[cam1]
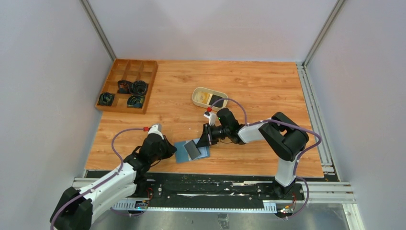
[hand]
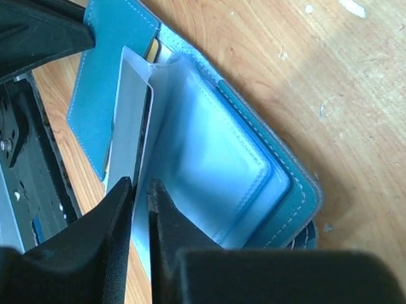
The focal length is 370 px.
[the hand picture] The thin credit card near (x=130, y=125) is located 3 centimeters from the end effector's fingertips.
